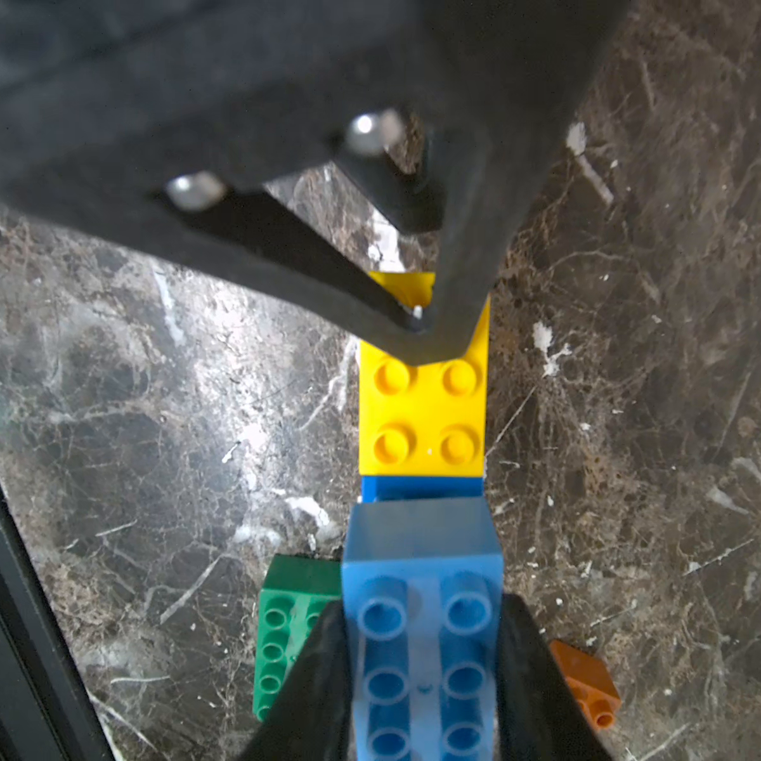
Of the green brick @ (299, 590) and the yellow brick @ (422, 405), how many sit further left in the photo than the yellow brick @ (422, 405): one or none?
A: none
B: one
B
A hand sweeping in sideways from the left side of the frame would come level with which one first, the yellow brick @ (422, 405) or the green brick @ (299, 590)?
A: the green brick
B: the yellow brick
A
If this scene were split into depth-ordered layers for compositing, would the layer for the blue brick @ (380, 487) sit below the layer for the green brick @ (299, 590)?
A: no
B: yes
A
